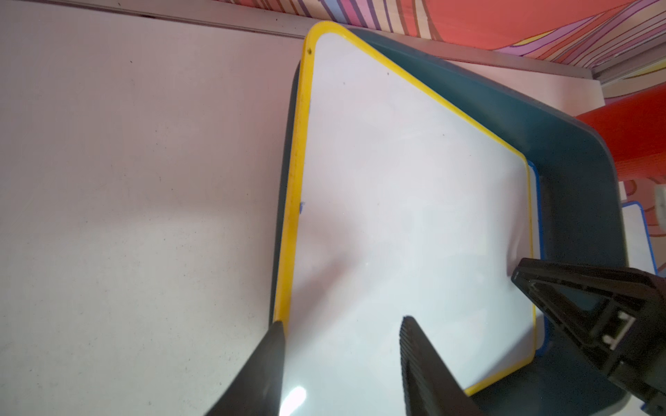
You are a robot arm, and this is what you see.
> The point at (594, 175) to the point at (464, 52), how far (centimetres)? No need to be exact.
21 cm
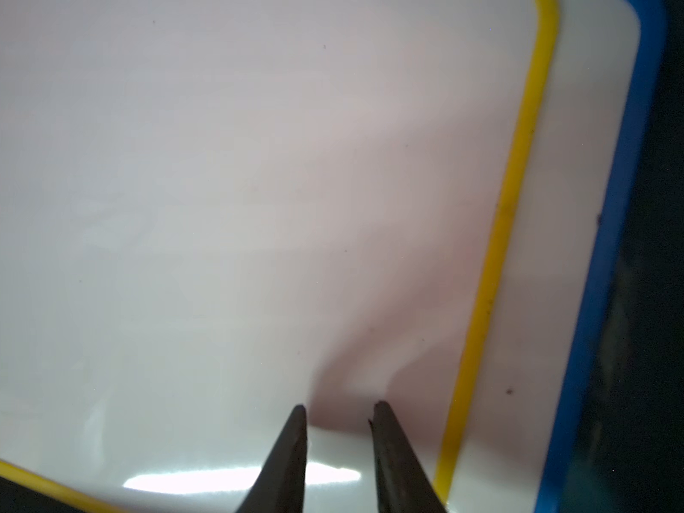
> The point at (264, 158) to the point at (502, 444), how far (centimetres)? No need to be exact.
12 cm
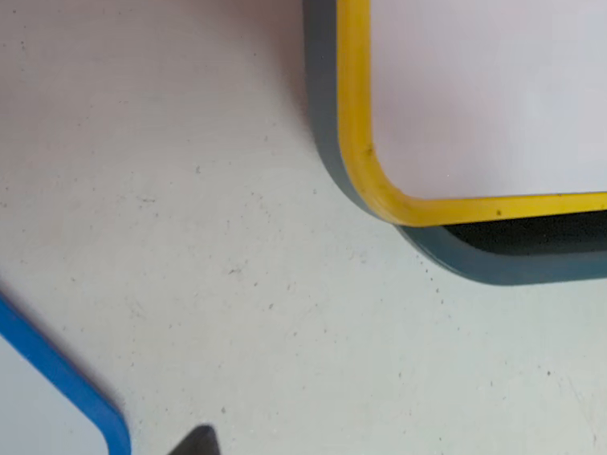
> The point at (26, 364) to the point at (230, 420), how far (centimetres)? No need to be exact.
6 cm
